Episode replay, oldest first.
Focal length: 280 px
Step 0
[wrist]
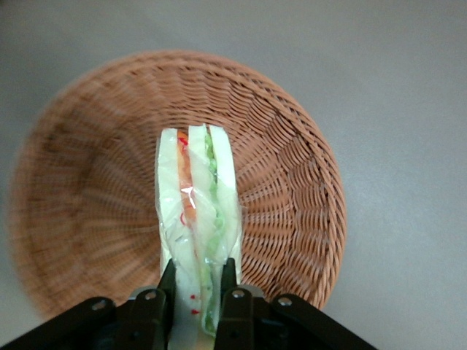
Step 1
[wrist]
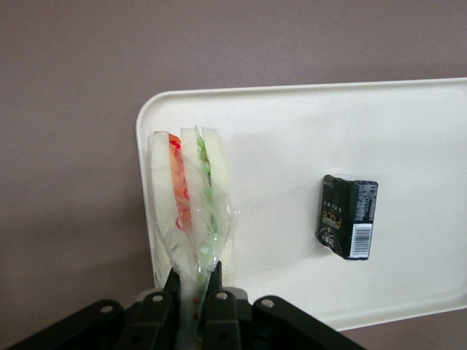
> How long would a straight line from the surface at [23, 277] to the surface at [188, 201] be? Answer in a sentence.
Going straight from the surface at [23, 277] to the surface at [188, 201] covers 21.0 centimeters.
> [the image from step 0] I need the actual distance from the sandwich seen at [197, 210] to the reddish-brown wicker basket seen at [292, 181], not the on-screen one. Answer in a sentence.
Measured point to point, the sandwich seen at [197, 210] and the reddish-brown wicker basket seen at [292, 181] are 14.8 centimeters apart.
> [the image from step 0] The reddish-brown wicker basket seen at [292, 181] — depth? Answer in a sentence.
The depth of the reddish-brown wicker basket seen at [292, 181] is 27.2 centimeters.
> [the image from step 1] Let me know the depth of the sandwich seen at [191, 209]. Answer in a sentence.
The distance between the lens and the sandwich seen at [191, 209] is 17.1 centimeters.
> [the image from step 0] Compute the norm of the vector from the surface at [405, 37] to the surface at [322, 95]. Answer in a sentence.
The vector from the surface at [405, 37] to the surface at [322, 95] has a length of 9.5 centimeters.
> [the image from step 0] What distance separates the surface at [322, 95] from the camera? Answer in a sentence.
In camera coordinates, the surface at [322, 95] has a depth of 27.9 centimeters.
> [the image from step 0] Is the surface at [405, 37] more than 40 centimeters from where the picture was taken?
no
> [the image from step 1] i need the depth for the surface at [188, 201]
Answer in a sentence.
The distance between the lens and the surface at [188, 201] is 17.4 centimeters.
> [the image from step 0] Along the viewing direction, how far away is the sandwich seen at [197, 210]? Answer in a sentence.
In camera coordinates, the sandwich seen at [197, 210] has a depth of 14.4 centimeters.
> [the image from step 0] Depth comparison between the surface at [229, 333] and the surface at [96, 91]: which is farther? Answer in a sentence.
As for the surface at [229, 333] and the surface at [96, 91], the farther away is the surface at [96, 91].
